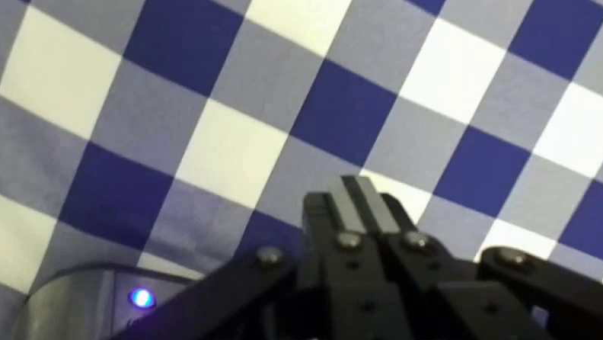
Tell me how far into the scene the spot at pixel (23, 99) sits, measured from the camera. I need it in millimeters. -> 233 mm
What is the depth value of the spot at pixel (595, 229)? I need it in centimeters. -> 33.7 cm
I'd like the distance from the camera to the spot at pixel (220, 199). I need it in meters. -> 0.271 m
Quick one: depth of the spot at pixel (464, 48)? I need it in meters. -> 0.283 m
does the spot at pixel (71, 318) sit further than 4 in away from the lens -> yes
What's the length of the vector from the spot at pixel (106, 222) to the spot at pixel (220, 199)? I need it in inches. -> 2.2 in
